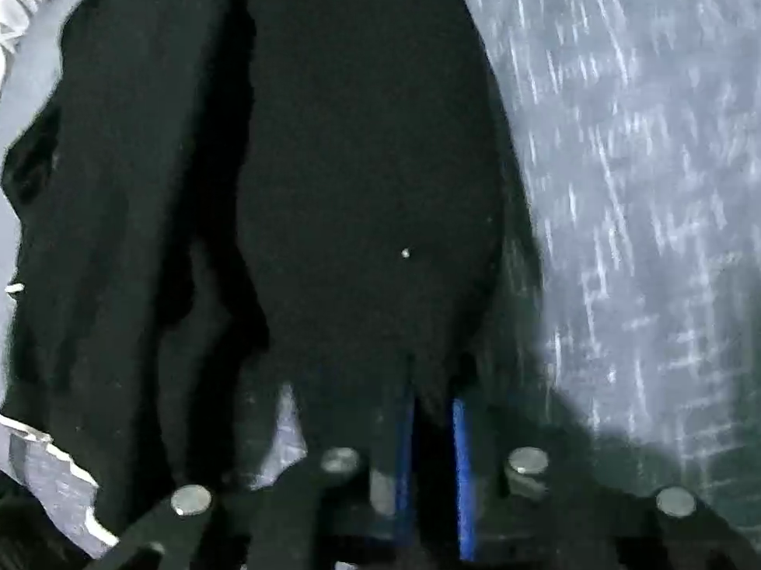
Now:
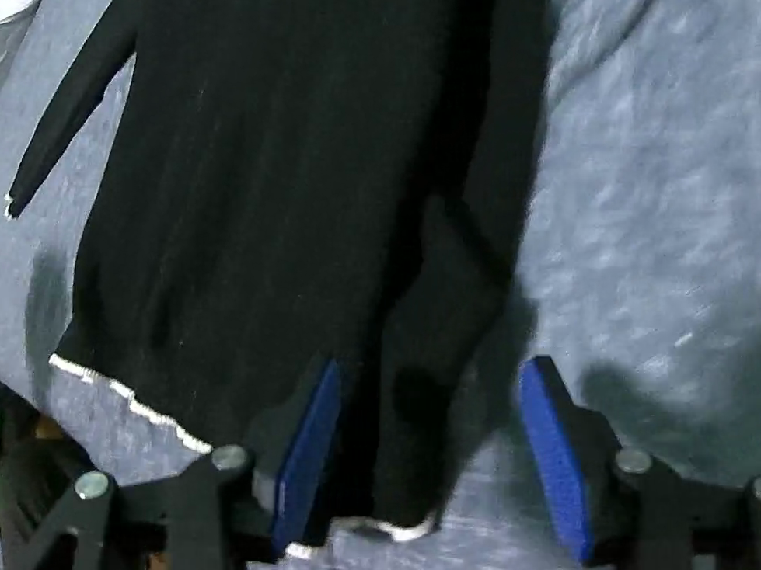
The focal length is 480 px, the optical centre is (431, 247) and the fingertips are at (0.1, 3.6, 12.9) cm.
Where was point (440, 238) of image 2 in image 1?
[201, 273]
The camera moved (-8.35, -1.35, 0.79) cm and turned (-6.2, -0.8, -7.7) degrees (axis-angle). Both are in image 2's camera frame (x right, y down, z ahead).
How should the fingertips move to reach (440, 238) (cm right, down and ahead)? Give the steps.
Same point in image 1: (201, 273)
Lens distortion: too large to triangulate
Depth by eye ≈ 16.4 cm
Right of the camera = (x - centre x) * depth / focal length = (440 - 431) * 16.4 / 480 = 0.3 cm
Down from the camera = (y - centre y) * depth / focal length = (238 - 247) * 16.4 / 480 = -0.3 cm
From the fingertips = (right, down, depth) - fingertips = (0.3, -0.3, 16.4) - (0.1, 3.6, 12.9) = (0.2, -3.9, 3.5) cm
Is that point where the fingertips would close? no
